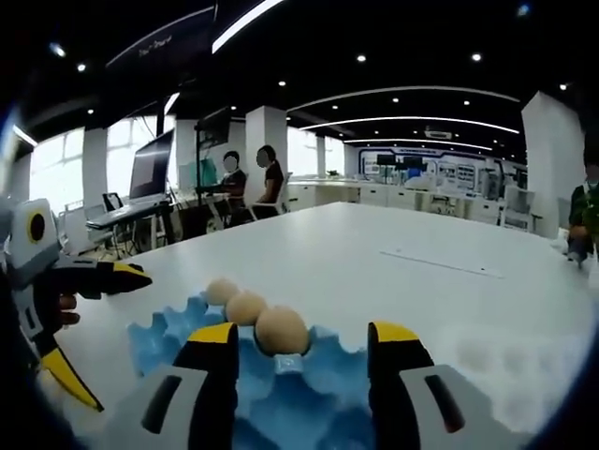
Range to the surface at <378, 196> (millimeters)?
2562 millimeters
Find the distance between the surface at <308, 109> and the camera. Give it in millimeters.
4685 millimeters
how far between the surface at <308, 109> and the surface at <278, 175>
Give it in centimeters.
379.1 centimeters
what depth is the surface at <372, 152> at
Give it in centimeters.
606.9 centimeters
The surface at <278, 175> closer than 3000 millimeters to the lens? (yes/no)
yes
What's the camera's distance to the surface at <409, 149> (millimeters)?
6080 millimeters
